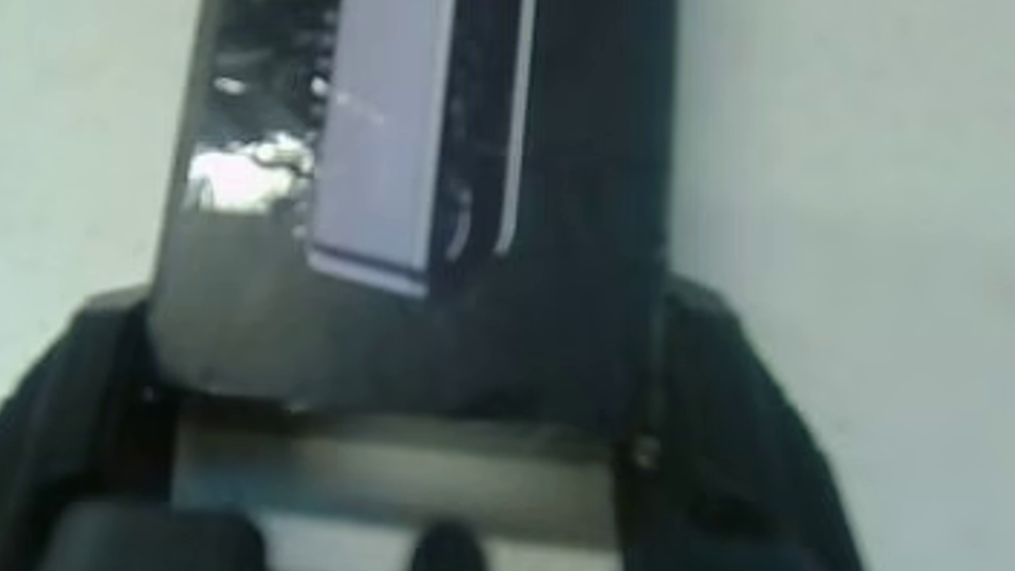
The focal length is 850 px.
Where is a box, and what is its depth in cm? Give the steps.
Pixel: (419, 191)
Edges: (204, 14), (672, 58)
Apparent size = √((672 - 204)² + (58 - 14)²) = 470 px
Actual size ≈ 5.5 cm
Depth = focal length · actual size / apparent size = 850 · 5.5 / 470 = 9.9 cm
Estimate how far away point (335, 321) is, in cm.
9.1
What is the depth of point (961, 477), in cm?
10.4
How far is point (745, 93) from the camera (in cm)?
12.8
